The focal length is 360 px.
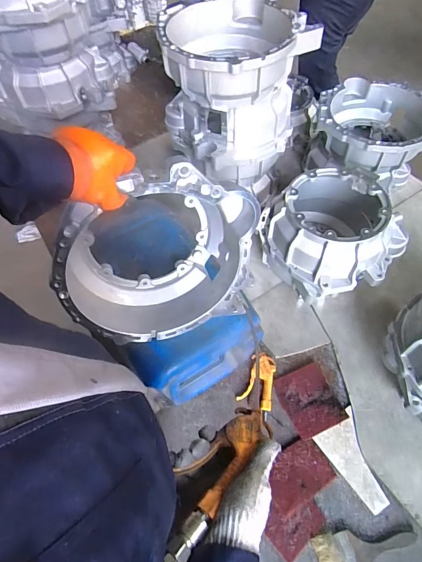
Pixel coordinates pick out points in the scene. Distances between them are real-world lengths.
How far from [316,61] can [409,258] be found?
807mm

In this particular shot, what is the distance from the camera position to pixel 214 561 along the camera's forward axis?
308 millimetres

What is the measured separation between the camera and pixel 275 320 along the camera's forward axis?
3.286 feet

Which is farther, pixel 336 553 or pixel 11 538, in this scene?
pixel 336 553

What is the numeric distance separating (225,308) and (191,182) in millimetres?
280

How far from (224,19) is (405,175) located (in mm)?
738

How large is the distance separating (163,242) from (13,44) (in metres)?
0.670

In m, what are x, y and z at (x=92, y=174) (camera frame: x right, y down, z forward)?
(-0.140, -0.127, 0.425)

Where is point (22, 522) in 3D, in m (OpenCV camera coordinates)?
(-0.077, 0.099, 0.146)

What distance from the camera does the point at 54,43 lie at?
3.139 feet

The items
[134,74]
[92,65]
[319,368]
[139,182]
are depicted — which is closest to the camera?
[139,182]

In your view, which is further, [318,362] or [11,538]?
[318,362]

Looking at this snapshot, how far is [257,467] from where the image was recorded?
37.4cm

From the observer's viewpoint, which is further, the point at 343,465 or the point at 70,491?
the point at 343,465

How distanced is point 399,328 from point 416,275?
0.371m

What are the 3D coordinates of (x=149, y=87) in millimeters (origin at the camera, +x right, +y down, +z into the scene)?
(-290, -917, 1690)

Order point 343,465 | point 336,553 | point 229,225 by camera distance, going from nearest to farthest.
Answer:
point 229,225 → point 336,553 → point 343,465

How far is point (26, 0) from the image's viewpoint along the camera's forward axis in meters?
0.844

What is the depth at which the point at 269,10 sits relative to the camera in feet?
2.932

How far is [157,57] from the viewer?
69.34 inches

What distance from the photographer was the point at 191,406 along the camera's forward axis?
0.879m

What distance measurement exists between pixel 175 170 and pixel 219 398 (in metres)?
0.594

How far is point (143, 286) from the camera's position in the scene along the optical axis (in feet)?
2.441
